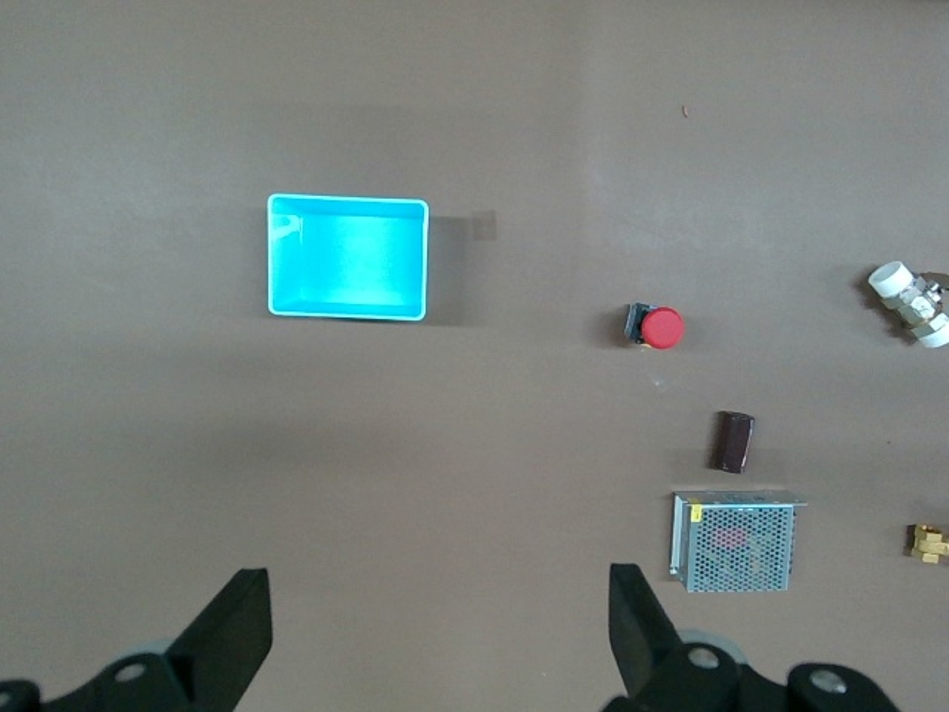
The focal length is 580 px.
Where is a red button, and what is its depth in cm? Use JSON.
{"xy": [663, 327], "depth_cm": 52.5}
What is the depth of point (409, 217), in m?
0.57
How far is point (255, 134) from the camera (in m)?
0.57
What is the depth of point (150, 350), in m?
0.60
